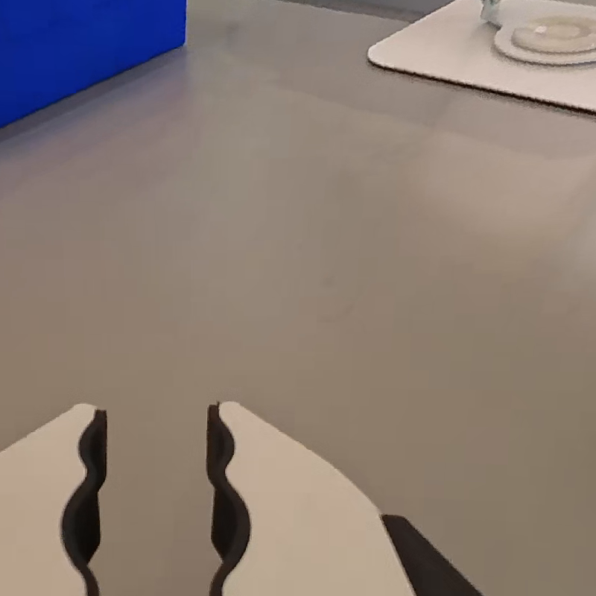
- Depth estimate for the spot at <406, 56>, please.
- 53.8cm
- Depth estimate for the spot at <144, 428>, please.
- 23.6cm
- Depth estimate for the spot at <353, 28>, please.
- 60.6cm
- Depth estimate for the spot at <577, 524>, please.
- 21.3cm
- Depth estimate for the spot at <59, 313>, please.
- 29.5cm
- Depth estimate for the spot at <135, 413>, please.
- 24.3cm
